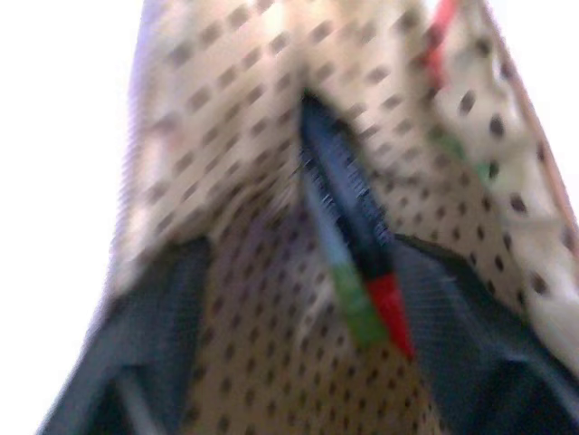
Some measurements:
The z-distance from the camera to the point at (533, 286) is seven centimetres.
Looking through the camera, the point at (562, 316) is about six centimetres away.
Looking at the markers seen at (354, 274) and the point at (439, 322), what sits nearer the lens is the point at (439, 322).
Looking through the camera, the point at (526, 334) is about six centimetres away.
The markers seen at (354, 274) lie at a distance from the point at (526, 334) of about six centimetres.
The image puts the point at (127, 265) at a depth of seven centimetres.
